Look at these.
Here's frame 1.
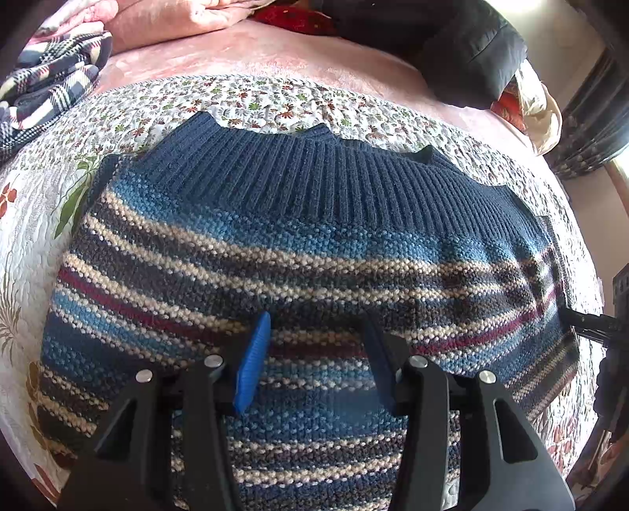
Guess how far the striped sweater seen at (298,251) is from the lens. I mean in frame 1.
about 12.9 centimeters

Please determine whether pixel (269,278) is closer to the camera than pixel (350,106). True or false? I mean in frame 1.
true

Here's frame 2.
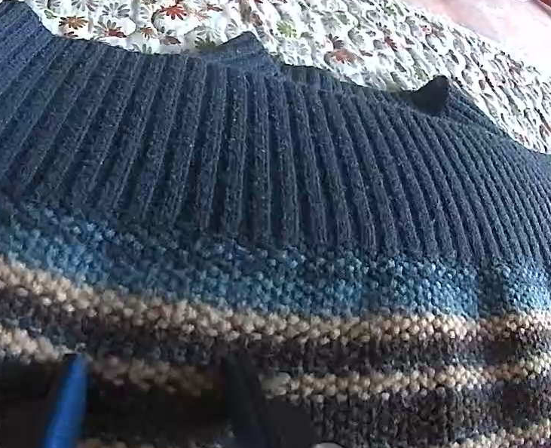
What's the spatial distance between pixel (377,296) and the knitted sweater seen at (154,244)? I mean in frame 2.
about 7.0 centimeters

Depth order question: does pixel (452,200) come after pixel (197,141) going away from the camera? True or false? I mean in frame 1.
true

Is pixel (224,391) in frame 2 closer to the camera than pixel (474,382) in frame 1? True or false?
false

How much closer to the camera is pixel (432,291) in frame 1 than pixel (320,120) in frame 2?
4.4 centimeters

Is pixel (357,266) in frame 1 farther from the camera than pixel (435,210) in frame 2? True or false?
false

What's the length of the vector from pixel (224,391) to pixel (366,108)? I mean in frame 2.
about 13.3 centimeters

